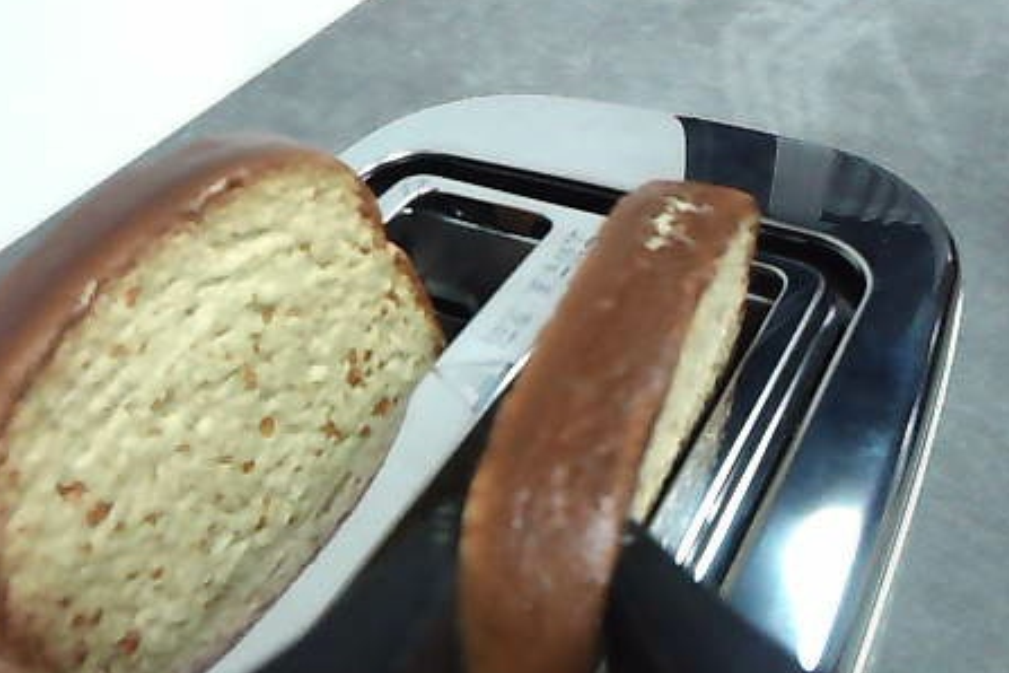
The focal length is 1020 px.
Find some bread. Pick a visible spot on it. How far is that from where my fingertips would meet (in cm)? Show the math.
Where the fingertips would meet: at (530, 537), depth ≈ 13.3 cm
Bread: at (141, 436), depth ≈ 16.6 cm
Forward = object depth − fingertip depth = 16.6 − 13.3 = 3.3 cm
Right of the fingertips ≈ -6.3 cm
Down from the fingertips ≈ -1.0 cm
Straight-line distance = √(forward² + right² + down²) = √(3.3² + (-6.3)² + (-1.0)²) = 7.2 cm
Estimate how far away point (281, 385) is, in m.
0.188
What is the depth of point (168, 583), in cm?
16.9
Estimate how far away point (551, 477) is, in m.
0.108
